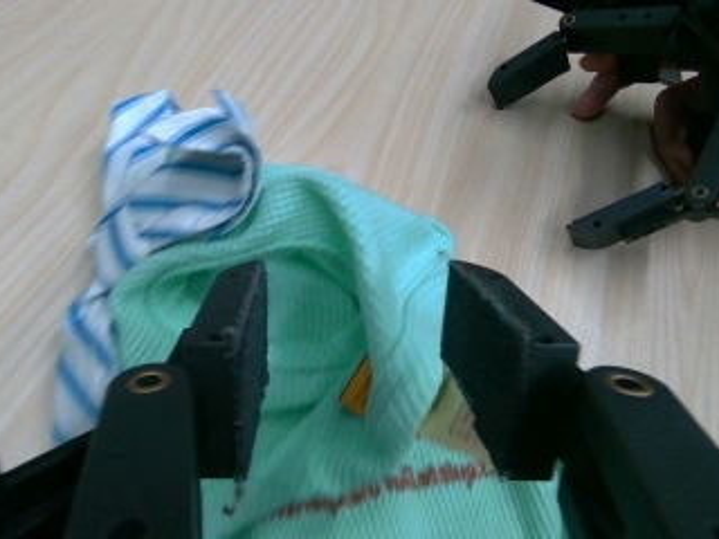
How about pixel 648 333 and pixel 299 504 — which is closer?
pixel 299 504

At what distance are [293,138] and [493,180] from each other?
100mm

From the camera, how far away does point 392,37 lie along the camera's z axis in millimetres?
291

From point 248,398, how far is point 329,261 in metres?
0.100

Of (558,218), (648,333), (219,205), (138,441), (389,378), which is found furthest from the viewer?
(558,218)

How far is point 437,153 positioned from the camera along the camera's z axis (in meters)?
0.248

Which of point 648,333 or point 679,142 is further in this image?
point 679,142

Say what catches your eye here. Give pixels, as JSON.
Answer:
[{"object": "green garment", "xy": [333, 270]}, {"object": "blue-and-white striped cloth", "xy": [167, 169]}]

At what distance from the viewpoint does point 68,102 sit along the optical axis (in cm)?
21.3

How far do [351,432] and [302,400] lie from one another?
20 mm

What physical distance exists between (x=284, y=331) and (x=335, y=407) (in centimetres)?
3.4

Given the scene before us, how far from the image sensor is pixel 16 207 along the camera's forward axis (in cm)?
18.0

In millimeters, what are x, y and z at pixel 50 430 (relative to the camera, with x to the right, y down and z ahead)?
(-97, 51, 145)

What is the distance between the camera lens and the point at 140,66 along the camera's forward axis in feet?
0.771

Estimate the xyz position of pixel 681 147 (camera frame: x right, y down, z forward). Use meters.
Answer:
(0.163, -0.062, 0.262)

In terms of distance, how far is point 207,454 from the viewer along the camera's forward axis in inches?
2.90

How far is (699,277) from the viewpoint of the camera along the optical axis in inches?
9.60

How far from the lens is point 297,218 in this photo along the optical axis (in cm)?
17.1
